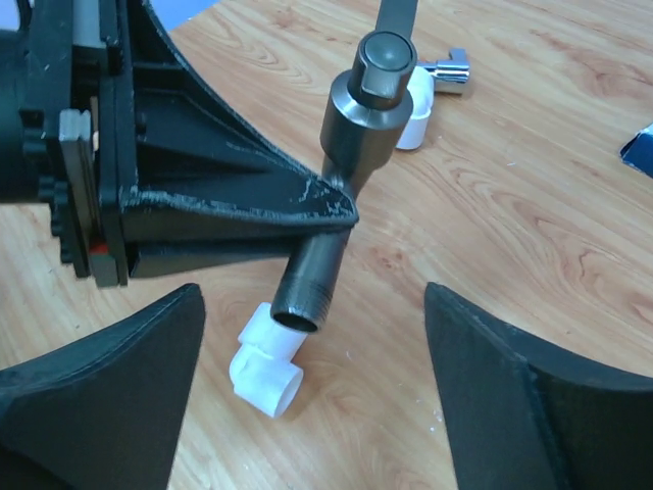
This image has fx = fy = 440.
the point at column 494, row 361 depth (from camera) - 104 mm.
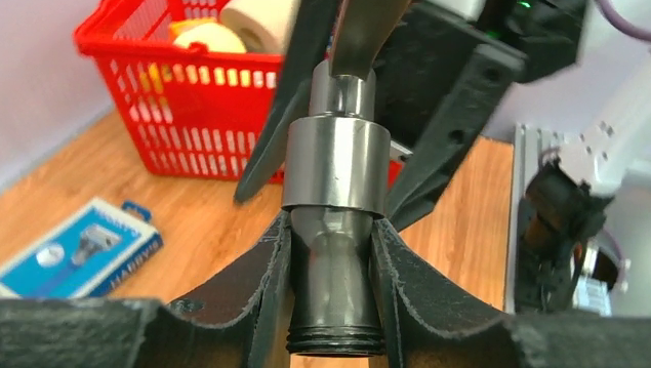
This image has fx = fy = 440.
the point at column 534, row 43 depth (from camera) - 279 mm.
